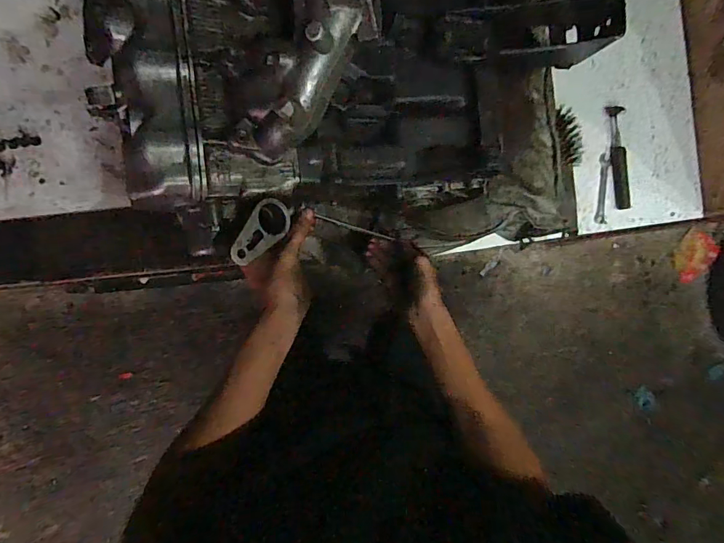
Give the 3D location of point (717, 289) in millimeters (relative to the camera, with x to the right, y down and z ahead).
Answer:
(1190, 61, 1451)

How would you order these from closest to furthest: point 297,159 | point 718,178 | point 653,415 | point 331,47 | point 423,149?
point 331,47 → point 297,159 → point 423,149 → point 718,178 → point 653,415

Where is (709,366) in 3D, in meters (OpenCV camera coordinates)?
(1.080, 0.296, 1.347)

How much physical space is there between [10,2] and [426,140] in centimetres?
63.1

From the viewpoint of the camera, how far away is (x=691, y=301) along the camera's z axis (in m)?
1.397

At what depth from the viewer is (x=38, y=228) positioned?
2.035ft

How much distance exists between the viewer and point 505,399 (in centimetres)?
140.6

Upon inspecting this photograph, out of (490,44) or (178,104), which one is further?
(490,44)

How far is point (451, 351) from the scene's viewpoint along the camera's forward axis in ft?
1.682

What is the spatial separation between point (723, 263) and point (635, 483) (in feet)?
2.536

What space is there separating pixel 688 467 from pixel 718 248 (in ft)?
2.363

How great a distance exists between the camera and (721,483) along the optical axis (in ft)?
4.490

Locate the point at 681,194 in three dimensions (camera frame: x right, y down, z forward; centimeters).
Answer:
(54.9, -13.2, 74.6)

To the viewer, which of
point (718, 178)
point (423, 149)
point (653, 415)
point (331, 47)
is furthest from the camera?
point (653, 415)

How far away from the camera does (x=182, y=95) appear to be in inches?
15.17

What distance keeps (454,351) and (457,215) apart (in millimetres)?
220

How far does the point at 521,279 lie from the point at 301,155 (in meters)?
1.105

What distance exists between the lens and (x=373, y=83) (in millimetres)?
470

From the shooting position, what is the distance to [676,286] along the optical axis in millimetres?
1373

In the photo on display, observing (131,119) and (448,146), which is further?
(448,146)

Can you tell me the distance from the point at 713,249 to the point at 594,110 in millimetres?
1019

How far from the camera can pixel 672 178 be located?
0.744 meters

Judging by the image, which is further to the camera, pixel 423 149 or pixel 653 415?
pixel 653 415
